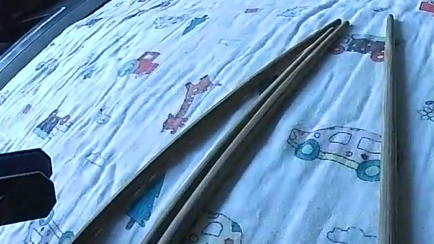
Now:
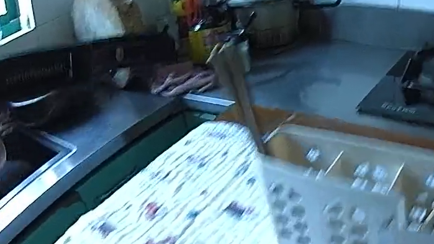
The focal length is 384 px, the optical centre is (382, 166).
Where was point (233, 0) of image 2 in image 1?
out of view
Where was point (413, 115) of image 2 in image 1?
out of view
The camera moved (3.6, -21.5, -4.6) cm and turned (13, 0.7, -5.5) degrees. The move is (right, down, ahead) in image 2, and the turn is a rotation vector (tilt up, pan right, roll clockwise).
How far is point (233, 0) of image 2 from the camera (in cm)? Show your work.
Match in image 1: out of view, so can't triangulate
Depth ≈ 96.1 cm
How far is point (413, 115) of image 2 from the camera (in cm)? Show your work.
Match in image 1: out of view, so can't triangulate
Depth ≈ 75.0 cm
